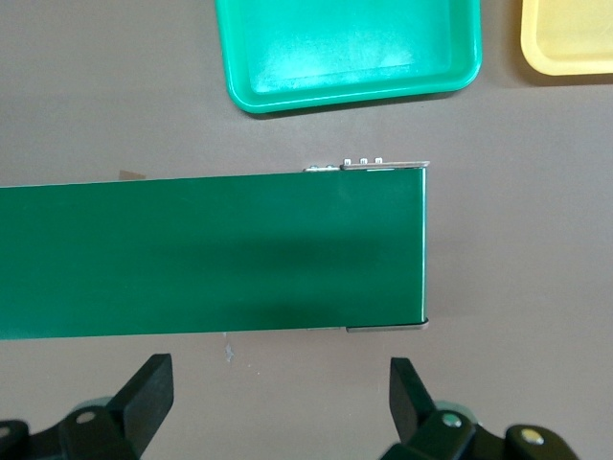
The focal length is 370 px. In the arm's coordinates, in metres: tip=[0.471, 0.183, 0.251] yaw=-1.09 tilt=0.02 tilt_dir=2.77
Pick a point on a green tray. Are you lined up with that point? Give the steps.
Green tray: at (294, 55)
Going straight down, the gripper lands at: (298, 269)
Gap right in the picture ≈ -0.003 m
Gap up in the picture ≈ 0.213 m
Picture right, in the arm's axes = (cos(yaw), sin(yaw)) = (cos(-1.09), sin(-1.09)) = (0.462, -0.887)
Picture up, in the arm's axes = (-sin(yaw), cos(yaw)) = (0.887, 0.462)
Move = gap right · picture right + gap up · picture up = -0.003 · (0.462, -0.887) + 0.213 · (0.887, 0.462) = (0.188, 0.101) m
Target = tip + move = (0.471, 0.183) + (0.188, 0.101) = (0.659, 0.284) m
Distance to move = √(0.188² + 0.101²) = 0.213 m
Lined up (within 0.02 m)? 0.213 ≥ 0.02, so no
